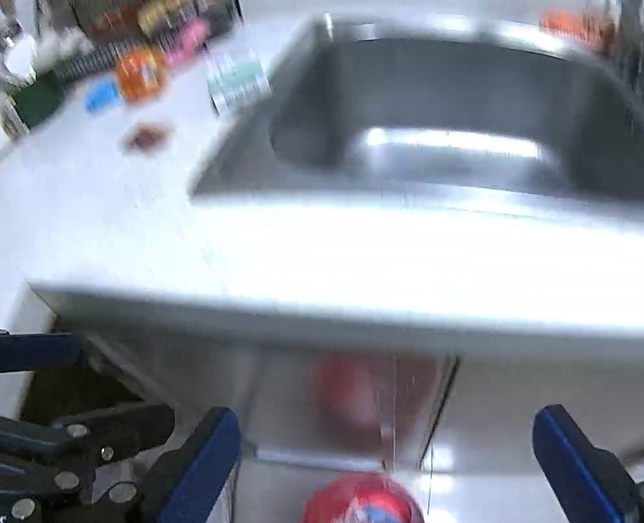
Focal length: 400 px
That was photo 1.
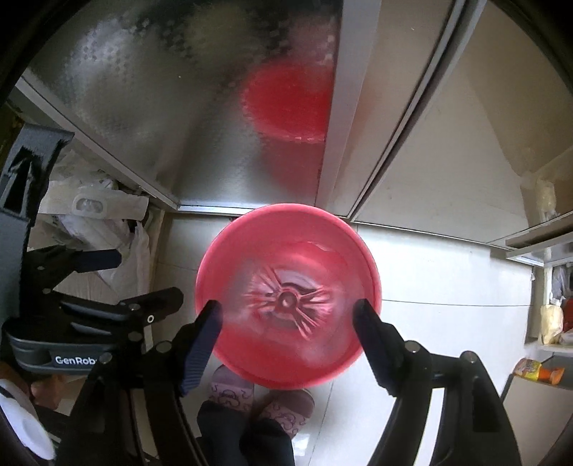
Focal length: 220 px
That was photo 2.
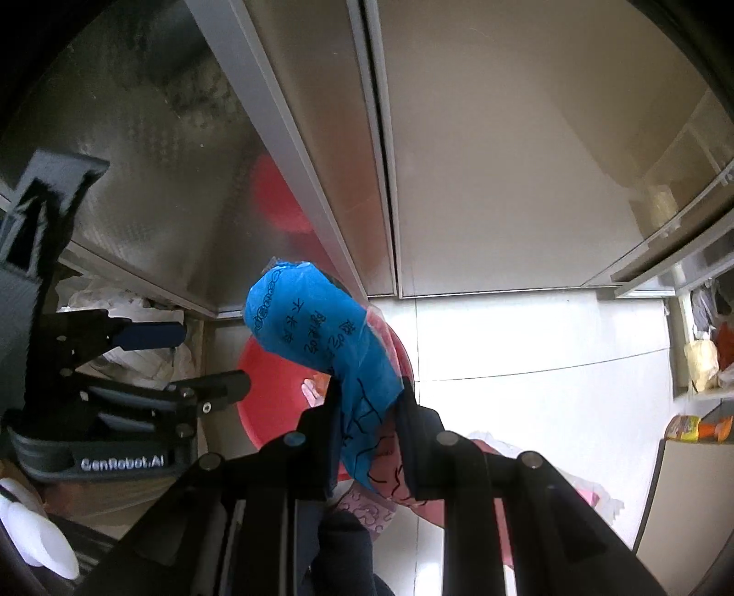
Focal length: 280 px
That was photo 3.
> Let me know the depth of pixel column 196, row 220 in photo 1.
28 cm.
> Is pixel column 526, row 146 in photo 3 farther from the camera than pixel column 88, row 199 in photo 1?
No.
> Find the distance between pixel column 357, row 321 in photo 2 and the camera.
11 cm.
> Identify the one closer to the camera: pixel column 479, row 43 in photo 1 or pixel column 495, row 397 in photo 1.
Pixel column 495, row 397 in photo 1.
